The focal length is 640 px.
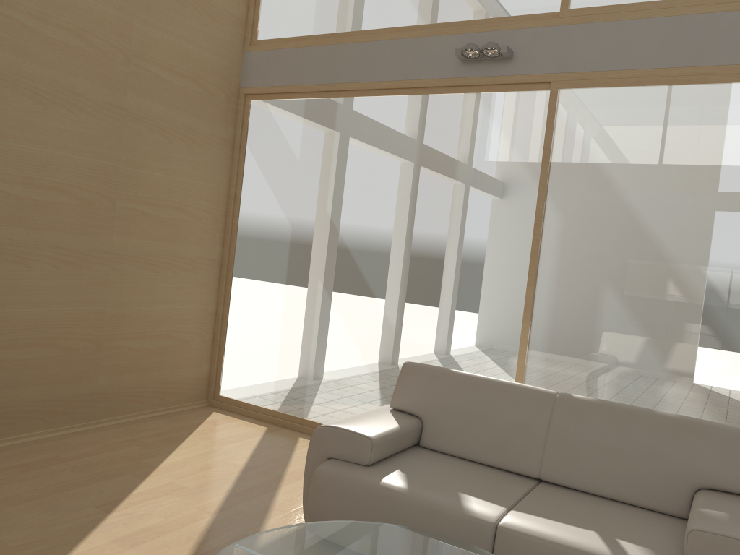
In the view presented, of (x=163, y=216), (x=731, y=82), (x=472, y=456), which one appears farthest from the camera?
(x=163, y=216)

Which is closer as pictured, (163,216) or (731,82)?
(731,82)

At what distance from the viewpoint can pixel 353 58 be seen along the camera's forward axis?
483 cm

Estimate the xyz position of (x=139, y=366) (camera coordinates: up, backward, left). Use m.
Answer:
(-0.67, -4.82, 1.73)

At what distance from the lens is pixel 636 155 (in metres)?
3.80

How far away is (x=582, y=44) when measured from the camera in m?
3.98

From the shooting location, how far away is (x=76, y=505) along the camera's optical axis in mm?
3240

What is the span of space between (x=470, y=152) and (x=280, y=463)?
2.43 meters

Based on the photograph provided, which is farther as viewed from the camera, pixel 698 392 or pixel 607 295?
pixel 607 295

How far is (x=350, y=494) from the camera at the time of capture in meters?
2.90

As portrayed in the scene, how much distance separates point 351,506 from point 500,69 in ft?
9.59

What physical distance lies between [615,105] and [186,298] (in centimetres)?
343

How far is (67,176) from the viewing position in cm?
414

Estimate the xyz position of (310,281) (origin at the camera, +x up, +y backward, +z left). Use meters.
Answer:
(-0.03, -5.01, 0.47)

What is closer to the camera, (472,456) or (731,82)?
(472,456)

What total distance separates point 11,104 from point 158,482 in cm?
237

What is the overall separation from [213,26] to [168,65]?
594 millimetres

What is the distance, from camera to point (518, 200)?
4.18 m

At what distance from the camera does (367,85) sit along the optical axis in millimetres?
4756

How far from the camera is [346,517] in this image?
290 cm

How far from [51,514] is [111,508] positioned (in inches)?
10.8

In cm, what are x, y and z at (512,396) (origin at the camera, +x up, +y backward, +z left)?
(-61, -330, -73)

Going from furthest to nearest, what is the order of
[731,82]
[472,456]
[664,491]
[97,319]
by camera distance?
[97,319], [731,82], [472,456], [664,491]
